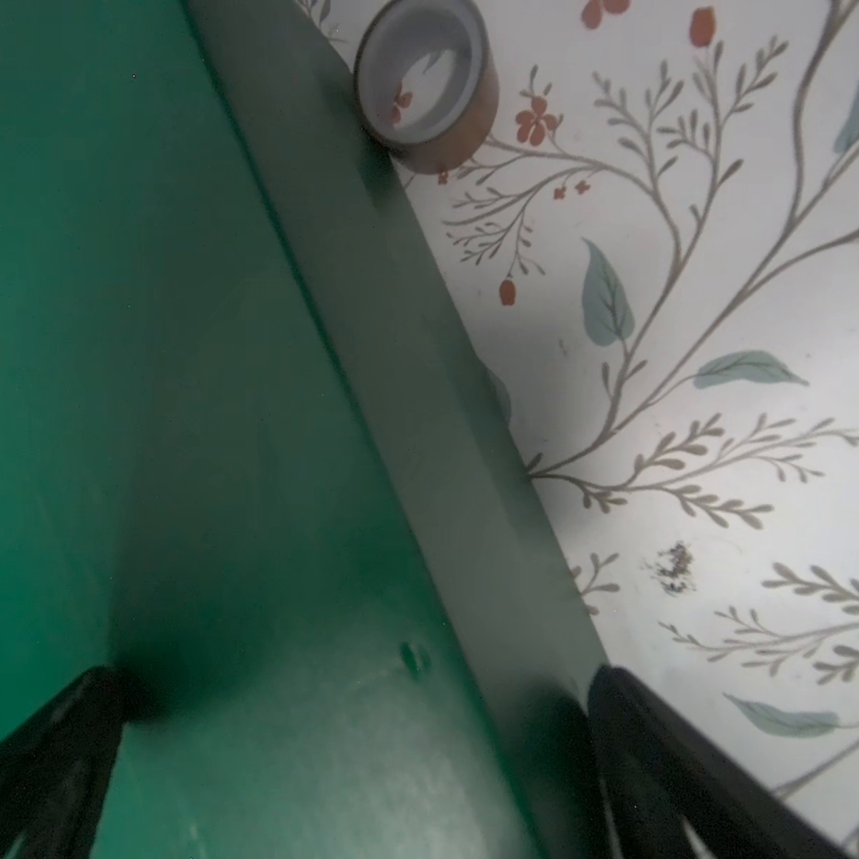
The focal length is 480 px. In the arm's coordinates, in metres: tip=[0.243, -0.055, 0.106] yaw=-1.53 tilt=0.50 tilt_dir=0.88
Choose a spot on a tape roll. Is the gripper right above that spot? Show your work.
Tape roll: at (414, 31)
Where the gripper would land: (365, 697)
Gap right in the image ≈ -0.017 m (measured parallel to the ground, though from here the point appears right of the landing spot)
Gap up in the image ≈ 0.161 m
Image right, in the arm's axes = (cos(yaw), sin(yaw)) = (cos(-1.53), sin(-1.53)) = (0.041, -0.999)
Image up, in the arm's axes = (-sin(yaw), cos(yaw)) = (0.999, 0.041)
Move = gap right · image right + gap up · image up = -0.017 · (0.041, -0.999) + 0.161 · (0.999, 0.041) = (0.160, 0.024) m
Target = tip + move = (0.243, -0.055) + (0.160, 0.024) = (0.403, -0.031) m
Length of the move = √(0.160² + 0.024²) = 0.162 m
Lined up (within 0.02 m)? 0.162 ≥ 0.02, so no
